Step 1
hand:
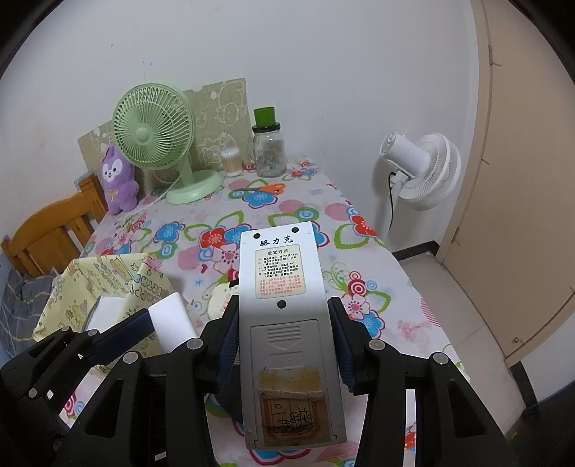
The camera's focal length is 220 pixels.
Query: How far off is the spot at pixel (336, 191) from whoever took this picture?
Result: Roughly 485 millimeters from the viewpoint.
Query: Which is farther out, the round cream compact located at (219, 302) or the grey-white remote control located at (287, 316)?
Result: The round cream compact is more distant.
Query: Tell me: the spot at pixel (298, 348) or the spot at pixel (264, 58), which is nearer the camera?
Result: The nearer one is the spot at pixel (298, 348).
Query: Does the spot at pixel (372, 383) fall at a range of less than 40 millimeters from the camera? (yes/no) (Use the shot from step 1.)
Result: no
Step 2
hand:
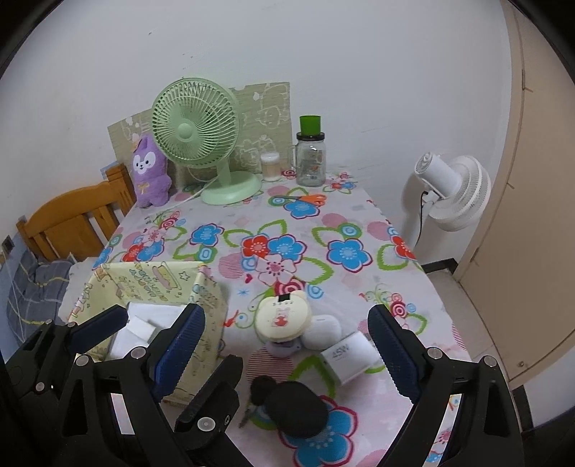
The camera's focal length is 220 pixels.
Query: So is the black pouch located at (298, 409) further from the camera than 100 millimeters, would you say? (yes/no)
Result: yes
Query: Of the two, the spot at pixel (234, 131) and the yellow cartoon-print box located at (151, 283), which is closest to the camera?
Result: The yellow cartoon-print box located at (151, 283) is nearer the lens.
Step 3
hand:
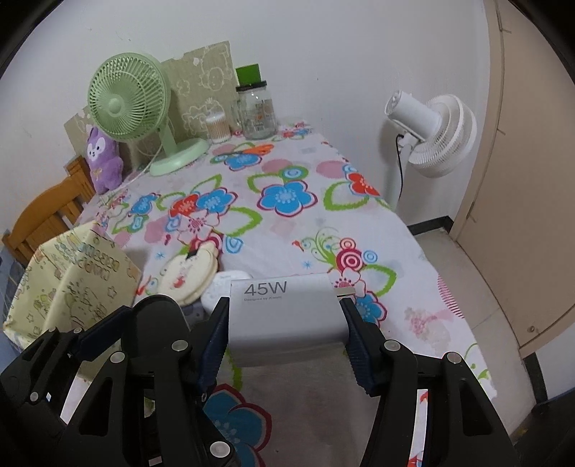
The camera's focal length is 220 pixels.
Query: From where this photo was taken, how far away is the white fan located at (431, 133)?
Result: Roughly 461 millimeters.
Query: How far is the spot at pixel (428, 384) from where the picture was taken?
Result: The camera is 59 millimeters from the spot at pixel (428, 384).
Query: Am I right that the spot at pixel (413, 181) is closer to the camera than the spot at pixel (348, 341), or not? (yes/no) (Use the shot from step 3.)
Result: no
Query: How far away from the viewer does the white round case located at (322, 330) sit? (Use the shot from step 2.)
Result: It's about 254 millimeters away.
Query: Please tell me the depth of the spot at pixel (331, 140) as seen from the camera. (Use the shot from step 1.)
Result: It's roughly 677 millimeters from the lens.
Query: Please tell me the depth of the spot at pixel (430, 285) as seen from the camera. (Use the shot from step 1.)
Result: 1084 millimeters or so.
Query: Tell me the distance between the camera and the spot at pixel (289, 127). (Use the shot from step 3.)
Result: Its depth is about 515 millimeters.
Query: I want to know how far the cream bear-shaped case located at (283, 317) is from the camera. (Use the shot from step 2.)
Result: Roughly 270 millimeters.
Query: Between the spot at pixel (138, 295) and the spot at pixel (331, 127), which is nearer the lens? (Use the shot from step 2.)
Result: Going with the spot at pixel (138, 295).
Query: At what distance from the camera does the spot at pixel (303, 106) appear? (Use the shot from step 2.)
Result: Around 552 millimeters.
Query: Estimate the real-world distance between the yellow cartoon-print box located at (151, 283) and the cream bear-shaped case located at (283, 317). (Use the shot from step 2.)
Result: Estimated: 190 millimeters.
